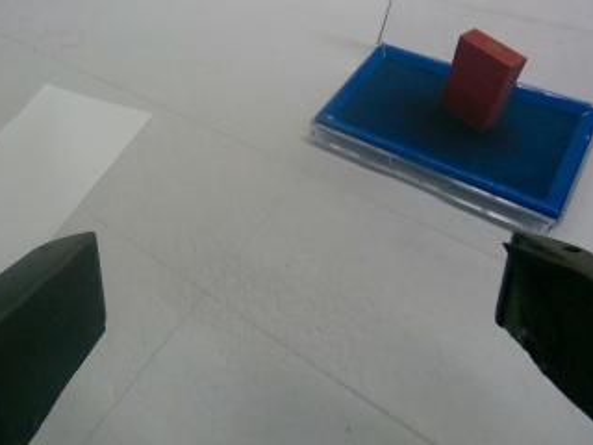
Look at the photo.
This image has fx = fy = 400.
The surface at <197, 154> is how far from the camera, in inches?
~9.9 inches.

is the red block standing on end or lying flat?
Standing on end

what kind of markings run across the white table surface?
Thin, faint straight lines

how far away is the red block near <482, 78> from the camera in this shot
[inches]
~8.3 inches.

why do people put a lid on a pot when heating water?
A lid keeps the heat in, so the water boils sooner.

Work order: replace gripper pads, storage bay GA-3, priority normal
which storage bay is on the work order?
The work order lists storage bay GA-3.

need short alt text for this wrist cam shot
Gripper facing a blue-rimmed tray

